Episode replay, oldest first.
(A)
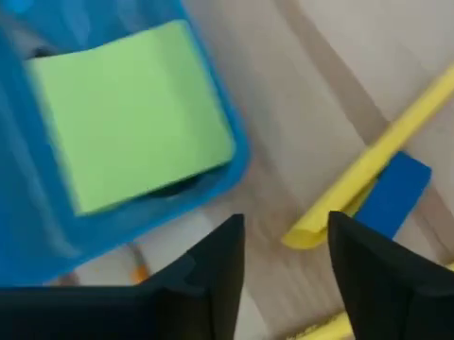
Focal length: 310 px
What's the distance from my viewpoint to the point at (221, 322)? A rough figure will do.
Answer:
approximately 7cm
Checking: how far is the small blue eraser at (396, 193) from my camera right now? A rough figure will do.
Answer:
approximately 13cm
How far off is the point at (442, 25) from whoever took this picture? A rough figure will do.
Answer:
approximately 14cm
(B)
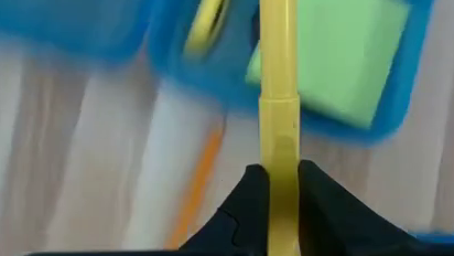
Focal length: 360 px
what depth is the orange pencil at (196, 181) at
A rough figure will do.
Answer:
approximately 21cm
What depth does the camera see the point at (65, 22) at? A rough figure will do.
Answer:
approximately 22cm
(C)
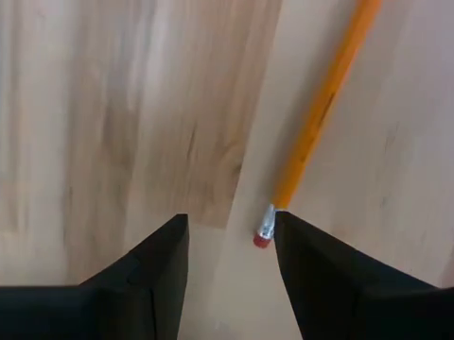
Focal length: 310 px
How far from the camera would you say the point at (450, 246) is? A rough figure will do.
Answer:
approximately 14cm
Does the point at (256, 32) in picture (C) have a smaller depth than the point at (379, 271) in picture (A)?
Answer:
nope
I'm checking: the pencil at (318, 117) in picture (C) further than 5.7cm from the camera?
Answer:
yep
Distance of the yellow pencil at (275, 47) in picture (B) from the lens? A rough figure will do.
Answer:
approximately 9cm
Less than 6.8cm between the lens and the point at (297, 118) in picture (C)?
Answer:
nope
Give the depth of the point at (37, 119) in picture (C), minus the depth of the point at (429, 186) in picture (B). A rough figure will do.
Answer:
-9cm
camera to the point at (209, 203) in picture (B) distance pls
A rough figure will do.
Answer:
approximately 21cm
